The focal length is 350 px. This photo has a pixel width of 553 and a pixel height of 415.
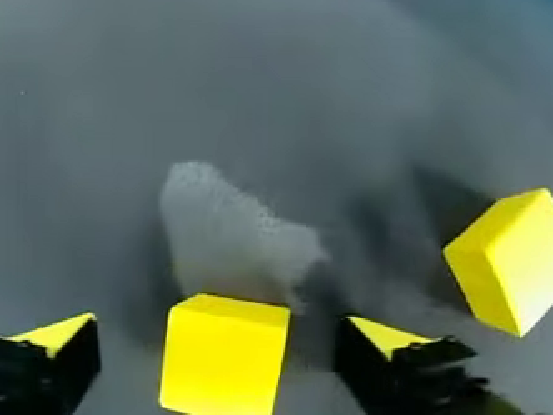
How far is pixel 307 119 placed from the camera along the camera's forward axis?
0.115 metres

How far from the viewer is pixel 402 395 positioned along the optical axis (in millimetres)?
69

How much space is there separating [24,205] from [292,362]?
12.0 cm

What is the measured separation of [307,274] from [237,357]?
3.8 cm

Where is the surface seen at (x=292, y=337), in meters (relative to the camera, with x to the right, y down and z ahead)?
(0.006, 0.042, 0.108)

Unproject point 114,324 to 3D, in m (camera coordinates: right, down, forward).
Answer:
(-0.056, 0.043, 0.111)

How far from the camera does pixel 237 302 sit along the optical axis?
0.104 m

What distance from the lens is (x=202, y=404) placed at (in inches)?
3.08

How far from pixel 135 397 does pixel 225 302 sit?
5.5cm

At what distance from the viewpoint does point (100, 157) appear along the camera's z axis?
0.117m

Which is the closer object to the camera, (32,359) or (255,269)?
(32,359)

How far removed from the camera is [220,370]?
3.13 inches

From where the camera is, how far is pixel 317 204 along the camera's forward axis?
0.112 metres

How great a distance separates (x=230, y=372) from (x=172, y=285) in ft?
0.139

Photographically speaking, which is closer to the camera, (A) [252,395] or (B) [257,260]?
(A) [252,395]

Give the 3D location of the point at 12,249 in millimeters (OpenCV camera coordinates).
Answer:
(-108, 19, 115)

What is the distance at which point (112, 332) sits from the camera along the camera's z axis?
0.110 metres

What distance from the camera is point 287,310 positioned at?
0.103 meters

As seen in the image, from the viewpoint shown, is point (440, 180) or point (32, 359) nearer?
point (32, 359)

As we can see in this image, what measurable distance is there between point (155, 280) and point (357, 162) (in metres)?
0.078

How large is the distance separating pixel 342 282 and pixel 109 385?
0.092 metres
